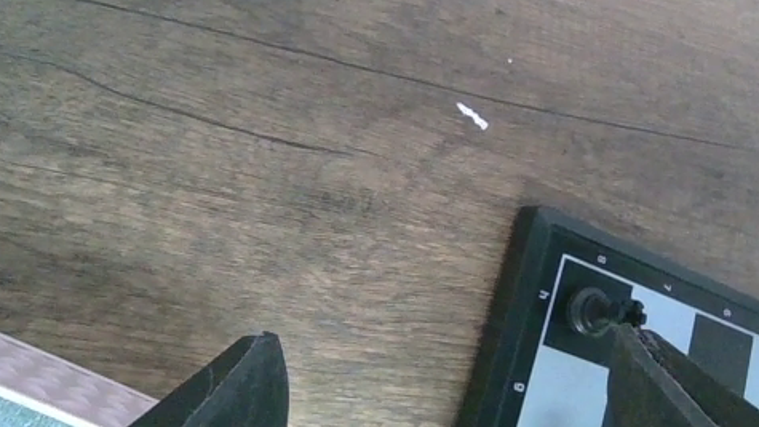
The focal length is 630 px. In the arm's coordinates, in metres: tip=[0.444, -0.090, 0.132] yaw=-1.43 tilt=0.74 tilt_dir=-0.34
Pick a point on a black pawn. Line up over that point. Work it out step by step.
Black pawn: at (593, 311)
Where the gripper would land: (306, 319)
Offset right in the picture ≈ 0.093 m
Offset up in the picture ≈ 0.001 m
Picture right, in the arm's axes = (cos(yaw), sin(yaw)) = (cos(-1.43), sin(-1.43)) = (0.140, -0.990)
Picture up, in the arm's axes = (-sin(yaw), cos(yaw)) = (0.990, 0.140)
Move = offset right × picture right + offset up × picture up = 0.093 × (0.140, -0.990) + 0.001 × (0.990, 0.140) = (0.014, -0.092) m
Target = tip + move = (0.444, -0.090) + (0.014, -0.092) = (0.458, -0.182) m
Length of the move = √(0.014² + (-0.092)²) = 0.093 m
Lined up before the move (within 0.02 m)? 0.093 ≥ 0.02, so no
